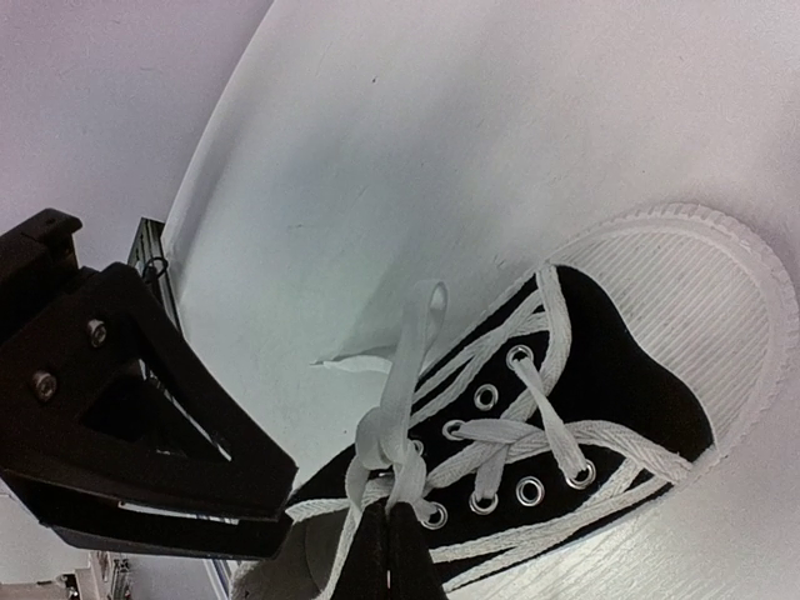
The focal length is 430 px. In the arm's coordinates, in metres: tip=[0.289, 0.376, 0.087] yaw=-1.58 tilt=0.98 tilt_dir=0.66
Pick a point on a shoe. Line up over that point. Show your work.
Shoe: pixel (629, 361)
Where the gripper would land: (471, 494)
Error right in the image: about 0.044 m
Error up in the image: about 0.036 m
Image right, in the arm's axes = (cos(yaw), sin(yaw)) = (cos(-1.58), sin(-1.58)) = (-0.009, -1.000)
Image up, in the arm's axes = (-sin(yaw), cos(yaw)) = (1.000, -0.009)
Move = error right * image right + error up * image up = 0.044 * (-0.009, -1.000) + 0.036 * (1.000, -0.009) = (0.036, -0.044) m
New position = tip + move = (0.289, 0.376) + (0.036, -0.044) = (0.325, 0.332) m
Length of the move = sqrt(0.036^2 + (-0.044)^2) = 0.057 m
Already lined up (within 0.02 m)? 0.057 >= 0.02, so no
